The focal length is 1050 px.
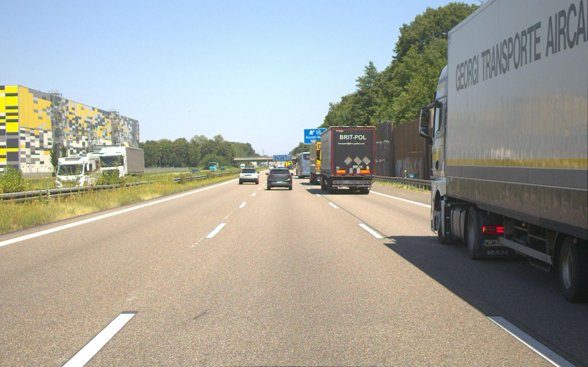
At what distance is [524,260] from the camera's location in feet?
51.9

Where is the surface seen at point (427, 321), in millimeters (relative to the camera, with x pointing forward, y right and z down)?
(10285, 1327, 1385)

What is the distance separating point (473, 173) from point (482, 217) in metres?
1.03

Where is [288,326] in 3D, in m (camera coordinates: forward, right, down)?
(10.06, -0.04, 1.40)

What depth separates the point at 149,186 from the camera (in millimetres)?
53681

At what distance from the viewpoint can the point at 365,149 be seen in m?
60.0

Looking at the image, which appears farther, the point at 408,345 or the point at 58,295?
the point at 58,295

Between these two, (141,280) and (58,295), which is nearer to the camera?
(58,295)

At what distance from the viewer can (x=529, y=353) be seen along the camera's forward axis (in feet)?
28.1

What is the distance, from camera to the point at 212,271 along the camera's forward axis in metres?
15.0

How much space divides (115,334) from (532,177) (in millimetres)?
6410

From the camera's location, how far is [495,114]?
52.1 ft

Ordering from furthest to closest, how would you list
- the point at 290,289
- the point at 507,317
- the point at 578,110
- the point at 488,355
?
the point at 290,289 → the point at 578,110 → the point at 507,317 → the point at 488,355

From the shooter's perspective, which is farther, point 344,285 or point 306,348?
point 344,285

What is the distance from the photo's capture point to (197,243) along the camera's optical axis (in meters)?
20.0

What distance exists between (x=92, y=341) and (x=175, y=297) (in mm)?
3219

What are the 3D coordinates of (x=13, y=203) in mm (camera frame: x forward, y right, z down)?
(28502, -7557, 641)

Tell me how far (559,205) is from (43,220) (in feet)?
60.8

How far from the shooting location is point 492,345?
897 cm

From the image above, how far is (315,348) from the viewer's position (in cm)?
884

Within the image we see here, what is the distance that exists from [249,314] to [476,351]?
2.94 metres

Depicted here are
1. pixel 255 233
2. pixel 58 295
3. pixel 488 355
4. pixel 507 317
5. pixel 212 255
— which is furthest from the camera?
pixel 255 233

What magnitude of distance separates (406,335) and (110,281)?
18.0ft
